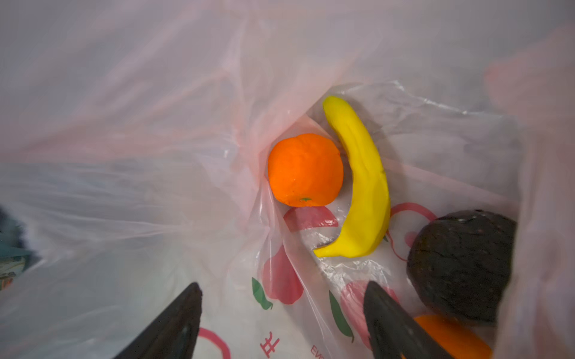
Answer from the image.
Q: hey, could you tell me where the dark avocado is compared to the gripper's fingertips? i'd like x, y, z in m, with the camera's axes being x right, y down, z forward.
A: (0.112, -0.009, 0.030)
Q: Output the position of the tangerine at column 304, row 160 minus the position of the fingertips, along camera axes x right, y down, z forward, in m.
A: (0.019, -0.064, 0.074)
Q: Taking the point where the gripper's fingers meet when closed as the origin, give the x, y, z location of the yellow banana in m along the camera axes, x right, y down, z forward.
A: (0.071, -0.014, 0.075)
